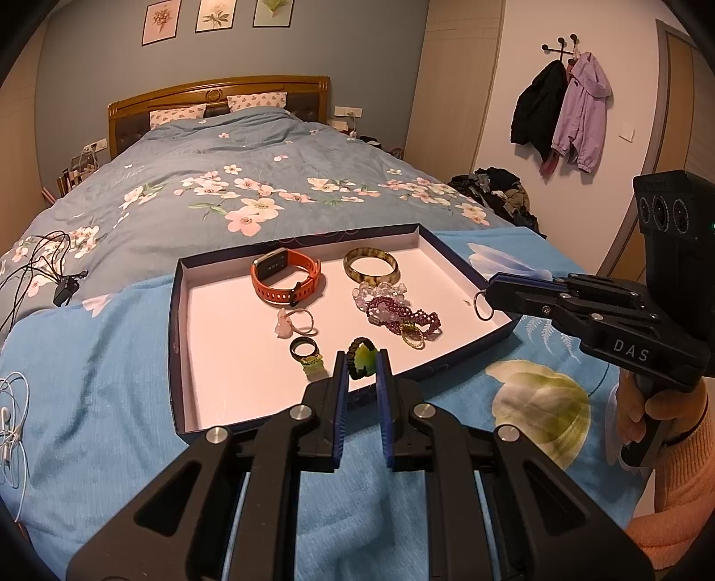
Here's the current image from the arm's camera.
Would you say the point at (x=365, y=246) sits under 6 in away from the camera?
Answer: no
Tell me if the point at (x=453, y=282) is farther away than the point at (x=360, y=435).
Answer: yes
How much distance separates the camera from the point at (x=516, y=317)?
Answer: roughly 9.3 in
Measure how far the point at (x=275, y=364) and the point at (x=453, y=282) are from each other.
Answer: roughly 8.7 in
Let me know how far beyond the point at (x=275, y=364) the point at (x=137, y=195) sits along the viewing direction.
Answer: roughly 13.6 in
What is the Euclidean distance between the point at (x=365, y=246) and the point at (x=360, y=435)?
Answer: roughly 8.8 in
